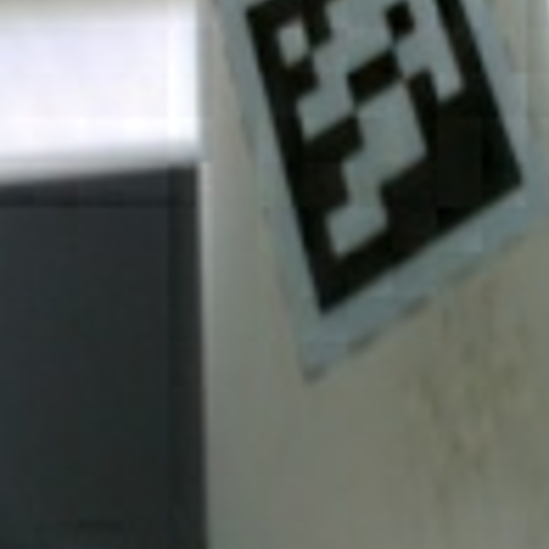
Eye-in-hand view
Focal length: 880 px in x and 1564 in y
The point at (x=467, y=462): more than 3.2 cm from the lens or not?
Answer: yes
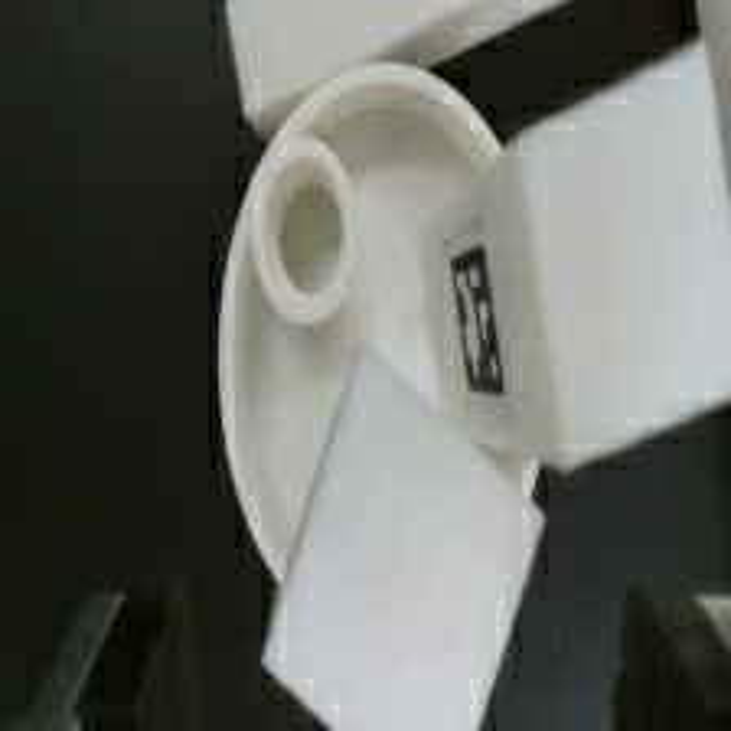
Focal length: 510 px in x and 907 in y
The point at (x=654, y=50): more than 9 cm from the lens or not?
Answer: yes
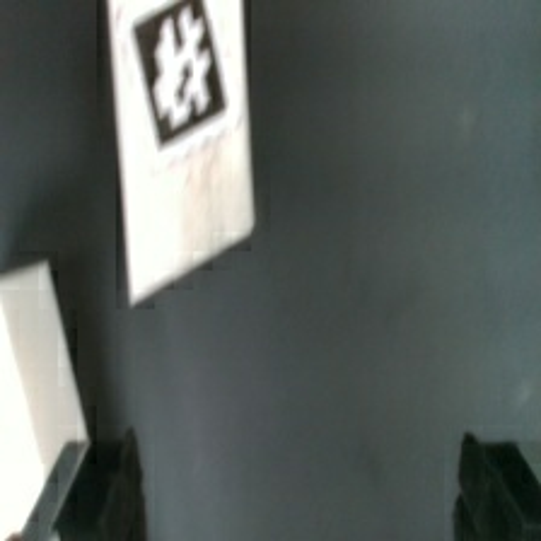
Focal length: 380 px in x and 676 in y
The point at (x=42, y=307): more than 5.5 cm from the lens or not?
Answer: yes
